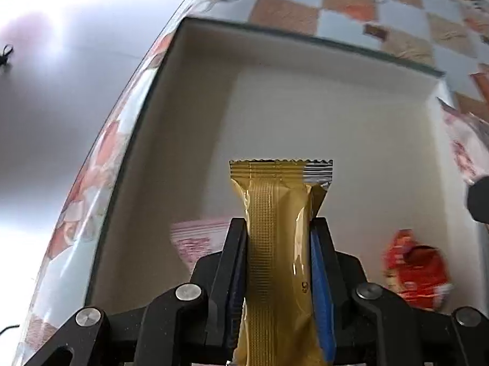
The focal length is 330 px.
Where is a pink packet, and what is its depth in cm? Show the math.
Position in the image: (199, 241)
Edge pixels: (176, 250), (225, 219)
Size in the image = √((225 - 176)² + (250 - 219)²) = 58 px
Physical size ≈ 3.2 cm
Distance = focal length · physical size / size in the image = 330 · 3.2 / 58 = 18.2 cm
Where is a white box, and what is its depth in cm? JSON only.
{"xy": [188, 112], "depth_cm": 21.3}
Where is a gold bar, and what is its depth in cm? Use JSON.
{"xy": [279, 285], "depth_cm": 9.9}
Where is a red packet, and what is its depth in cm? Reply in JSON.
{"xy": [416, 271], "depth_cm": 15.0}
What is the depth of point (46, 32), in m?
1.033
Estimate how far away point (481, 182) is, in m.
0.114
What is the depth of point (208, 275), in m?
0.090
